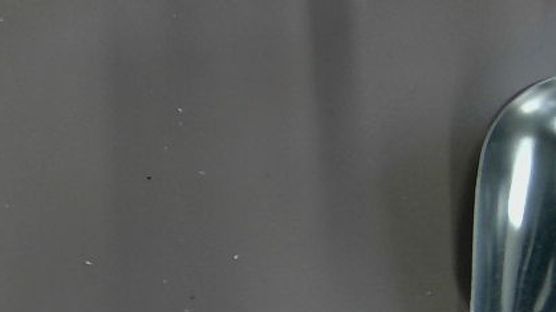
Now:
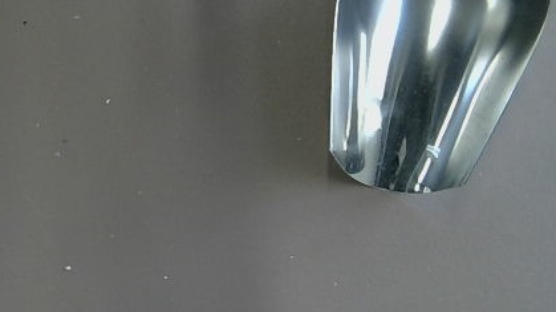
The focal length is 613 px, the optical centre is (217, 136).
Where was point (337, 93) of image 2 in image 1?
[477, 258]
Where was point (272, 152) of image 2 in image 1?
[403, 306]
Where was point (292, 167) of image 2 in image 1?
out of view
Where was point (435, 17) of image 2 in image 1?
out of view
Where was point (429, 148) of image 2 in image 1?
out of view
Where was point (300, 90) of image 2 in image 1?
[427, 245]
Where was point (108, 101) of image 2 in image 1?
[236, 256]
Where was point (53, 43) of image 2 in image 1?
[179, 198]
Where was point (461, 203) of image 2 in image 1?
out of view
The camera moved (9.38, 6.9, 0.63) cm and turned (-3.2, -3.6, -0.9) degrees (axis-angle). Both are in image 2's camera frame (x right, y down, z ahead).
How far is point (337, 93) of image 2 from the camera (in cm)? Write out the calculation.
Match in image 1: (477, 258)
Lens distortion: small
Without the rotation = (477, 258) rotated by (3.2, 3.6, 0.9) degrees = (519, 230)
Parallax in x = 519 − 337 = 182 px
Pixels from centre = 519 − 217 = 302 px
Depth = (focal length × move right − pixels from centre × move ahead) ÷ parallax = (613 × 9.38 − 302 × 0.63) ÷ 182 = (5749.94 − 190.26) ÷ 182 = 5559.68 ÷ 182 = 30.5 cm
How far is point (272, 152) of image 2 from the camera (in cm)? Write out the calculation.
Match in image 1: (403, 306)
Lens distortion: small
Without the rotation = (403, 306) rotated by (3.2, 3.6, 0.9) degrees = (441, 276)
Parallax in x = 441 − 272 = 169 px
Pixels from centre = 441 − 217 = 224 px
Depth = (focal length × move right − pixels from centre × move ahead) ÷ parallax = (613 × 9.38 − 224 × 0.63) ÷ 169 = (5749.94 − 141.12) ÷ 169 = 5608.82 ÷ 169 = 33.2 cm
